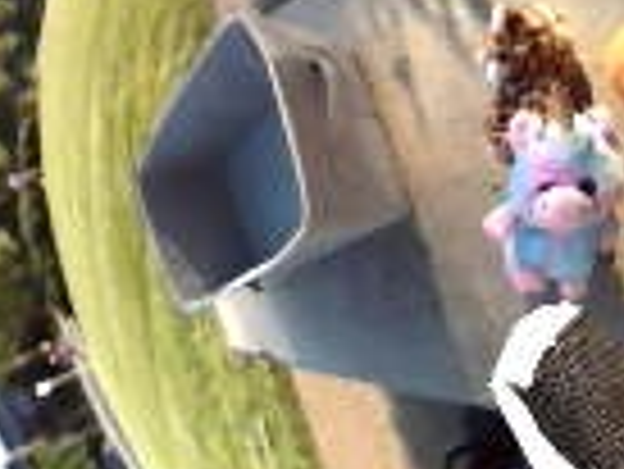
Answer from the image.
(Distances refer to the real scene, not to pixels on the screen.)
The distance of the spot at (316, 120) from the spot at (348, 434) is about 1.535 metres.
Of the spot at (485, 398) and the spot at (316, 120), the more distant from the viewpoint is the spot at (485, 398).
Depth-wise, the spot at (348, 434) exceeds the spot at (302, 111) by 1.140 metres.
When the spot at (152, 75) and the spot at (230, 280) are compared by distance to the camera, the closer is the spot at (230, 280).
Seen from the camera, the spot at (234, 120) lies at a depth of 0.518 metres.
